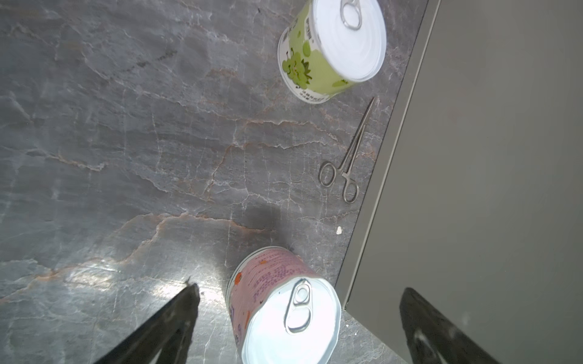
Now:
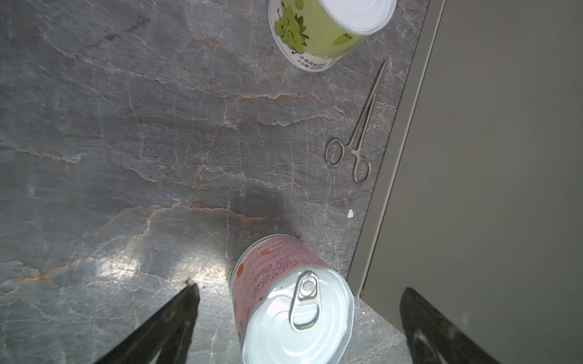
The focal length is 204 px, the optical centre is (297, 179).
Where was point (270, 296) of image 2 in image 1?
[269, 300]
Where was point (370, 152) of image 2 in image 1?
[358, 175]
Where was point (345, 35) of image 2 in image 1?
[343, 80]
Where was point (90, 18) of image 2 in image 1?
[126, 47]
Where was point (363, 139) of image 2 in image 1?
[352, 164]
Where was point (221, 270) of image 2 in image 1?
[220, 278]
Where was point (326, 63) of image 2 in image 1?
[324, 98]
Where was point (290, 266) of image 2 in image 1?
[287, 274]
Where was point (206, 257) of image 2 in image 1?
[207, 265]
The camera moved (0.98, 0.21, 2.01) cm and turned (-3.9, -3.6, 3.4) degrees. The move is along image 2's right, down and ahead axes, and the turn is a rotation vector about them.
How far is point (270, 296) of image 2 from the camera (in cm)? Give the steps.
Match in image 1: (269, 300)
Lens distortion: small, but non-square pixels can throw off triangulation
Depth by eye ≈ 11.3 cm
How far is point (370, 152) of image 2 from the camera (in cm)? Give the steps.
Match in image 1: (358, 175)
Lens distortion: small
Without the rotation = (358, 175) rotated by (3.9, 3.6, -3.4) degrees = (372, 157)
Shift in y = 157 - 152 = 5 px, too small to triangulate
Depth by eye ≈ 21.9 cm
